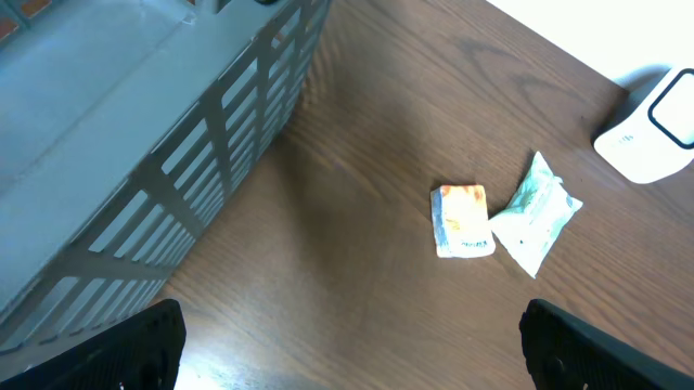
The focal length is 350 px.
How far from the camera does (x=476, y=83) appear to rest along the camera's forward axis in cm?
45.4

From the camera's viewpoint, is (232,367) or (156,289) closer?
(156,289)

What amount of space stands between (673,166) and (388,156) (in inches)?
13.68

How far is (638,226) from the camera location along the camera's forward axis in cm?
44.3

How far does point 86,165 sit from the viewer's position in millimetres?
82

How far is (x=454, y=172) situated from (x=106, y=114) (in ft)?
1.226

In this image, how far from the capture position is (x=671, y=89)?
414 mm

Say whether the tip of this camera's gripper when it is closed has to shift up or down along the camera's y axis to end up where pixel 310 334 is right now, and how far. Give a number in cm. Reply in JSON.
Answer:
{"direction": "down", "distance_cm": 9.6}

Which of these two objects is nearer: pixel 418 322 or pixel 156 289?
pixel 156 289

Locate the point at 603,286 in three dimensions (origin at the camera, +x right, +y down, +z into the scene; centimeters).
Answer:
(29.6, 10.6, 40.8)

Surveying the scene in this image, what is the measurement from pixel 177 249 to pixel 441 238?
248 mm

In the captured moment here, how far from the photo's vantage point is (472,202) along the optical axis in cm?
37.2

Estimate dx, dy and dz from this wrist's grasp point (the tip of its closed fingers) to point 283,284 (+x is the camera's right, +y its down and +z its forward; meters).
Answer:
(-0.063, 0.051, 0.240)

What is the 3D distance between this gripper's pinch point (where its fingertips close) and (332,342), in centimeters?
25.7

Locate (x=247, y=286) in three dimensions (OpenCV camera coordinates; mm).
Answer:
(-96, 85, 328)

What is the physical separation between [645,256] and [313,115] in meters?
0.442

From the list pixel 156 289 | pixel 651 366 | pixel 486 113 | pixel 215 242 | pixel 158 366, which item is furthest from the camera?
pixel 486 113

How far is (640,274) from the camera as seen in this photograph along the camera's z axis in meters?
0.423

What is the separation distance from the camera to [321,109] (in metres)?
0.397

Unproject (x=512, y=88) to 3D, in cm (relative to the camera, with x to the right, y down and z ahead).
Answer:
(21.5, -14.3, 46.6)

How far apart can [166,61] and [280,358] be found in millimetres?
293

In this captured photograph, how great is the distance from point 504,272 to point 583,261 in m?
0.109

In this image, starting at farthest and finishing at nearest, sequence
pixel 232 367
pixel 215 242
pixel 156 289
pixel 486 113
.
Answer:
pixel 486 113 → pixel 215 242 → pixel 232 367 → pixel 156 289

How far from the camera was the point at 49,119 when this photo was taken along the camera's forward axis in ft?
1.019

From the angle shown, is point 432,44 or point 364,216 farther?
point 432,44

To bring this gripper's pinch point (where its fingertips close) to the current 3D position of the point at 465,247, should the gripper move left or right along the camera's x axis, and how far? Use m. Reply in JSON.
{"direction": "right", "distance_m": 0.118}

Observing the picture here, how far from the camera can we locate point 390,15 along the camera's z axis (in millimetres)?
457
